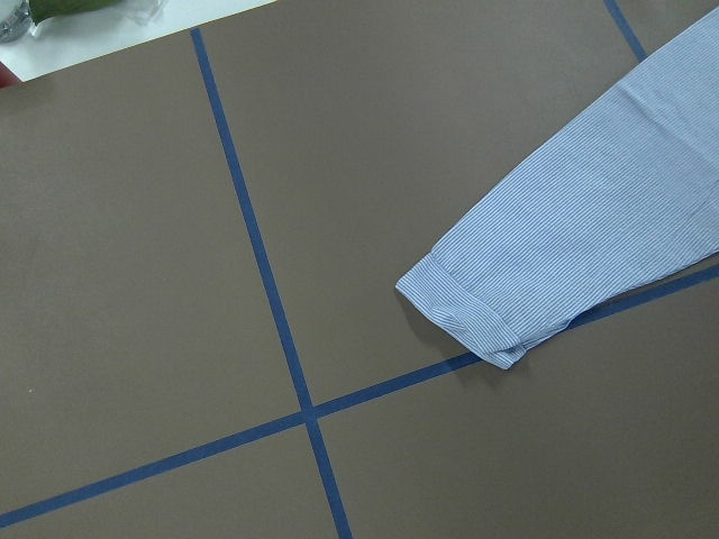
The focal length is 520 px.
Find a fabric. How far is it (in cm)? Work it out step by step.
Location: (608, 210)
Opposite edges: (550, 139), (664, 276)
Size in the image = √((664 - 550)² + (276 - 139)²) = 178 px
Actual size ≈ 15.5 cm
Distance from the camera = focal length · actual size / size in the image = 520 · 15.5 / 178 = 45.3 cm
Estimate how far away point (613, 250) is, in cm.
45.0
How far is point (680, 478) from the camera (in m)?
0.401
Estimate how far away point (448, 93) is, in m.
0.496
